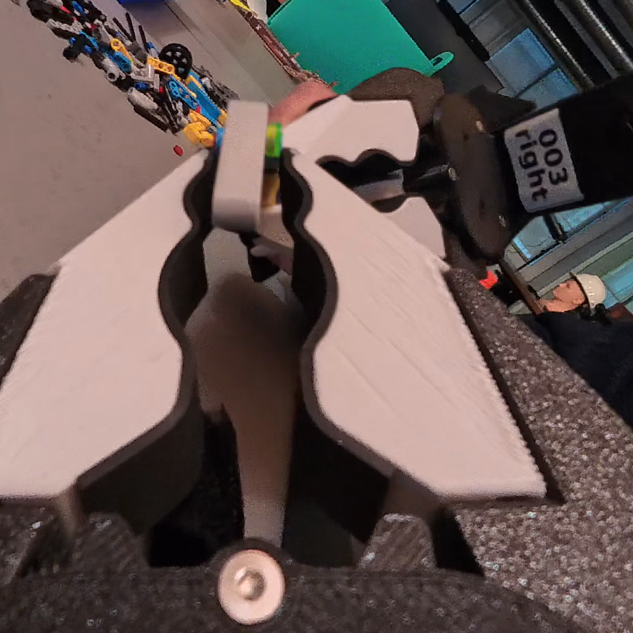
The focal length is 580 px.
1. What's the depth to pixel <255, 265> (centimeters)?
33.3 cm or so.
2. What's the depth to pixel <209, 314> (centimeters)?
30.7 cm or so.
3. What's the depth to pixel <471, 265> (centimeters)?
24.5 cm or so.
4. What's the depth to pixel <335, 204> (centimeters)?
11.0 cm or so.
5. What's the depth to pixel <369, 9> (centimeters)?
135.1 cm or so.
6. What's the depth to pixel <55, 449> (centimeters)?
6.8 cm or so.
